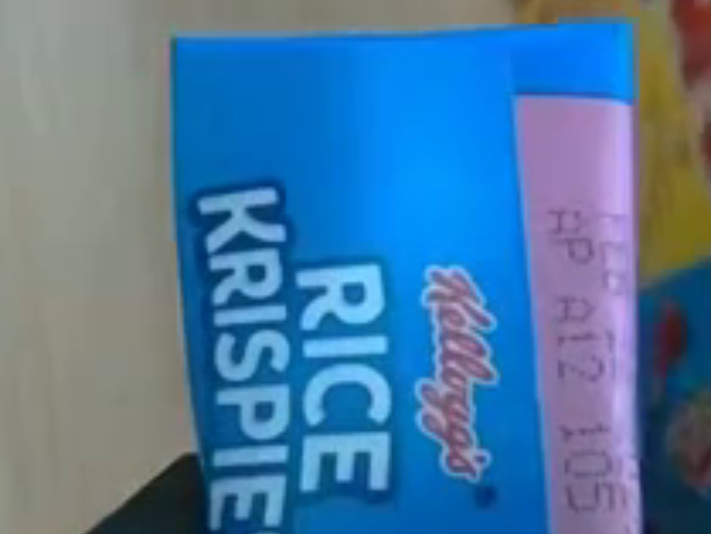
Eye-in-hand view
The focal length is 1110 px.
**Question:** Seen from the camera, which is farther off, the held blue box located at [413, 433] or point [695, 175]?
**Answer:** point [695, 175]

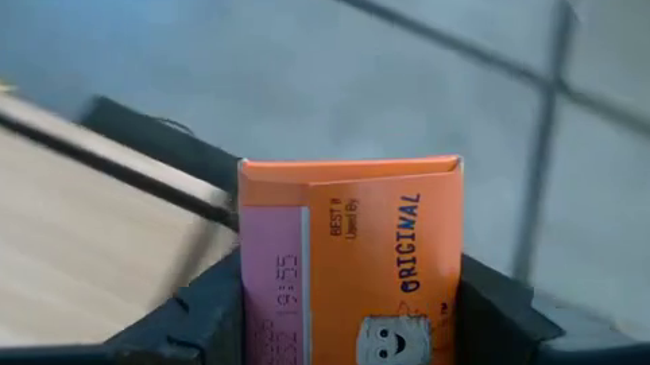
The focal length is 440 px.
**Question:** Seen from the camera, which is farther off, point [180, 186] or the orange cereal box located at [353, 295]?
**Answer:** point [180, 186]

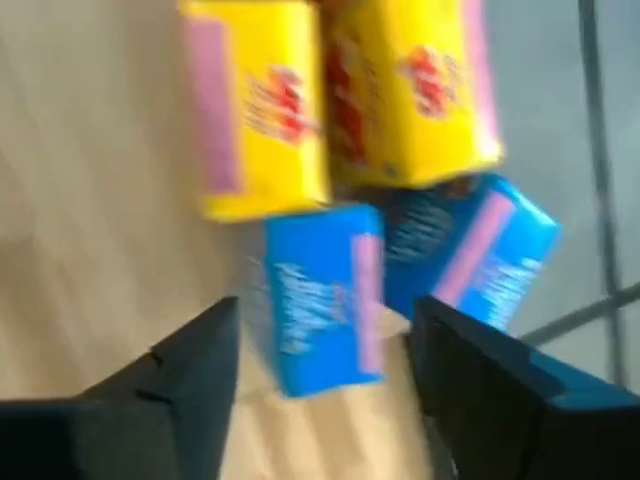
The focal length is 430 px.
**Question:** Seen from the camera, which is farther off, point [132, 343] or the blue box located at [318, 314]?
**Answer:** point [132, 343]

